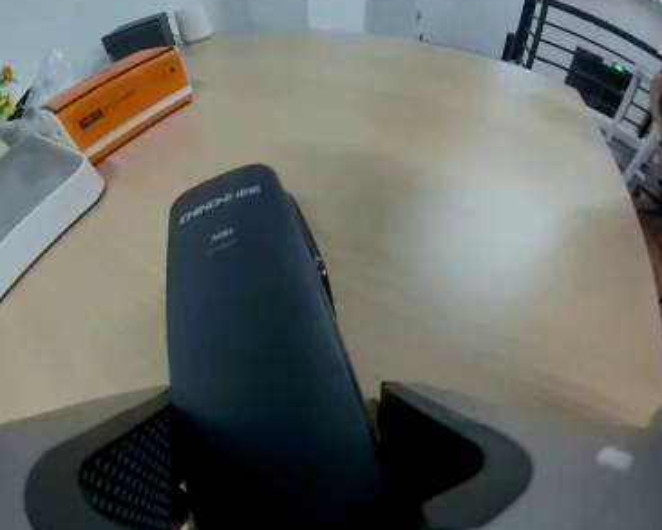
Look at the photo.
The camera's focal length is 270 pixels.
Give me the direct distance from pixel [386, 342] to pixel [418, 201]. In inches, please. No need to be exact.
About 4 inches.
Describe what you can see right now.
A dark handset-like device with white lettering is between my gripper's jaws over a pale wooden table, with an orange box and a white tray to the left and a black railing and white chair in the background at the upper right.
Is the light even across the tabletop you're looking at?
No, there is a bright patch of glare on the right side of the tabletop.
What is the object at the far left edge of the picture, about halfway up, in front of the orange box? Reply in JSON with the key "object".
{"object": "white tray"}
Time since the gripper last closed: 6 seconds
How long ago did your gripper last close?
My gripper last closed 6 seconds ago.
